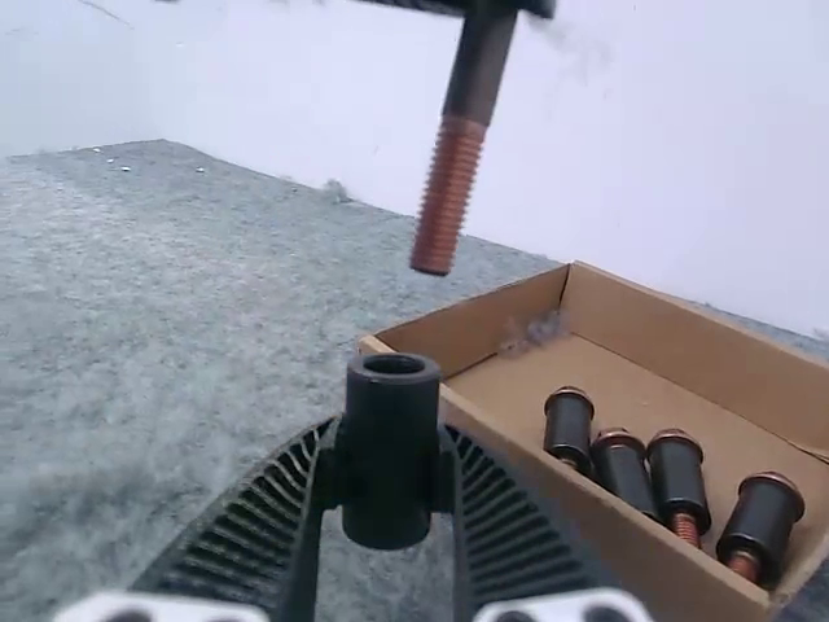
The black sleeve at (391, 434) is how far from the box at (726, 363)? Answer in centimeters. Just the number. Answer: 24
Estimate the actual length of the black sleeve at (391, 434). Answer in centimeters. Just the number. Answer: 4
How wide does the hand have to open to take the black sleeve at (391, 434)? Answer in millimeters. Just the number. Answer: 21
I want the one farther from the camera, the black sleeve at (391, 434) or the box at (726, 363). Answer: box
